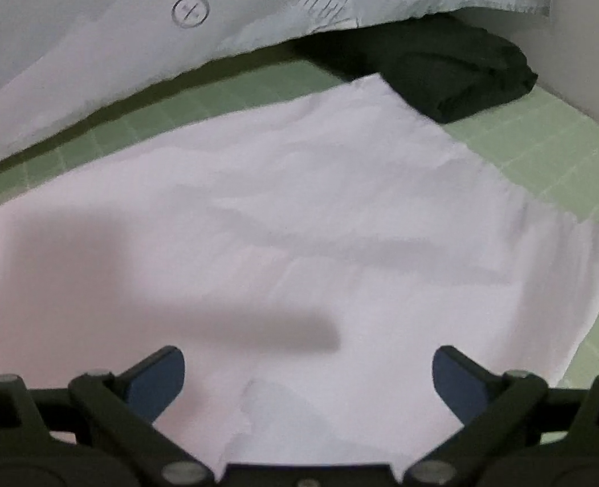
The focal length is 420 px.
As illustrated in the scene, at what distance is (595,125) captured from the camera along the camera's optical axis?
1.514ft

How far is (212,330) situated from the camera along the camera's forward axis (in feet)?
0.778

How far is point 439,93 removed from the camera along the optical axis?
39.3 centimetres

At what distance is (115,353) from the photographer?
0.220 m

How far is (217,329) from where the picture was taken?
9.35 inches

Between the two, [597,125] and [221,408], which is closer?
[221,408]

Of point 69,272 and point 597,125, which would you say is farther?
point 597,125

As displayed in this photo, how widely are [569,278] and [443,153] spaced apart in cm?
16.0

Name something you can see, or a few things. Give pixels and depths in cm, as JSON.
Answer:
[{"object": "folded dark garment", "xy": [463, 78], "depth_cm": 40.8}]

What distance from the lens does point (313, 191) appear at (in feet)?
1.055

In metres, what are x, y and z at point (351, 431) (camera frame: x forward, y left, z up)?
(0.199, -0.026, -0.095)

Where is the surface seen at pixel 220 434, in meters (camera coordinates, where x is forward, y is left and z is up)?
(0.193, 0.040, -0.095)

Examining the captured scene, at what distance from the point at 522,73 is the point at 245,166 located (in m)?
0.377

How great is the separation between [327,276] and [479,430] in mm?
209

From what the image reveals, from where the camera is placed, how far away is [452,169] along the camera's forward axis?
353 mm

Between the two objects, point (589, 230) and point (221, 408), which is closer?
point (221, 408)

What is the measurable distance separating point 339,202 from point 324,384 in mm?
146

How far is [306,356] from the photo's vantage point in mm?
230
